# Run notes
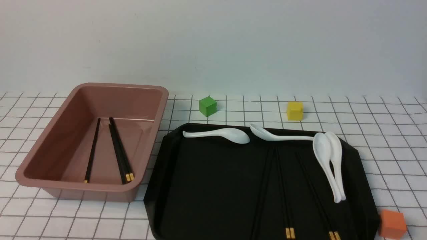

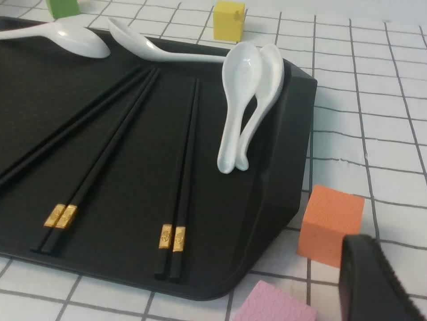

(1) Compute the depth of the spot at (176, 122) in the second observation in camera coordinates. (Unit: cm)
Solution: Somewhere near 40.8 cm.
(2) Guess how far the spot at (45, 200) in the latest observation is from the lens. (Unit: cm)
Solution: Approximately 33.4 cm.
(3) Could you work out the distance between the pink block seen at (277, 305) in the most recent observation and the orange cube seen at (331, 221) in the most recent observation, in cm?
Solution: Best guess: 7.0 cm.
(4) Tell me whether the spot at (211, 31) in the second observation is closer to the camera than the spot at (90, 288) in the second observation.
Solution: No.
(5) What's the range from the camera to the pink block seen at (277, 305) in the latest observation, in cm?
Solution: Maybe 22.7 cm.
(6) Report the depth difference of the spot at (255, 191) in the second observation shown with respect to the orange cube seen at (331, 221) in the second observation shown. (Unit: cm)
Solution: by 5.9 cm
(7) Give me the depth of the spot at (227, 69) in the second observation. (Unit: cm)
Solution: The camera is 39.9 cm from the spot at (227, 69) in the second observation.
